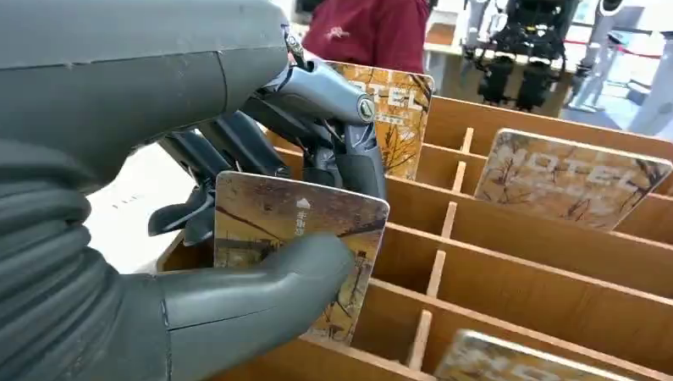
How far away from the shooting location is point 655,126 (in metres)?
2.447

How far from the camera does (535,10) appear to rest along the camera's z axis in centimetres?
164.7

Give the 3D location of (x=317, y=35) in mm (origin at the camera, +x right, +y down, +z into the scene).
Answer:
(-45, -377, 888)

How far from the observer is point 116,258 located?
218 millimetres

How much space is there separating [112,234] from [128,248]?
0.77 inches

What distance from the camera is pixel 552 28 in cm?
167.1

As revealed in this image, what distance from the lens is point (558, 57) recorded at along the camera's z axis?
5.516ft

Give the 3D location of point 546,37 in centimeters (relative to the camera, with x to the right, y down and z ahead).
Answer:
(98.7, -71.9, 166.9)

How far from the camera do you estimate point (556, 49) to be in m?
1.661

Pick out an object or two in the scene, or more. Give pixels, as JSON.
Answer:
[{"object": "brown patterned card", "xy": [321, 223]}]

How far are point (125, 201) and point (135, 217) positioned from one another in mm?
25

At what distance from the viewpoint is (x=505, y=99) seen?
194.2 cm

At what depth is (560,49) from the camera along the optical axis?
165.7cm
